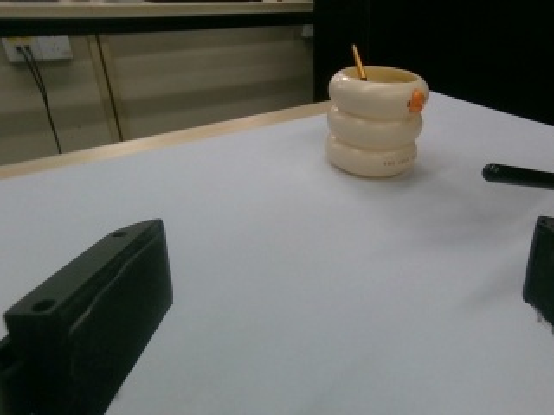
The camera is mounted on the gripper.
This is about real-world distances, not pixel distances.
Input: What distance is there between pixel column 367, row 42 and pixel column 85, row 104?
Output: Somewhere around 1.078 m.
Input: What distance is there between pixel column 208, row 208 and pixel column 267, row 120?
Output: Somewhere around 0.304 m.
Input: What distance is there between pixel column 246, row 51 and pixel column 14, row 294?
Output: Somewhere around 1.583 m.
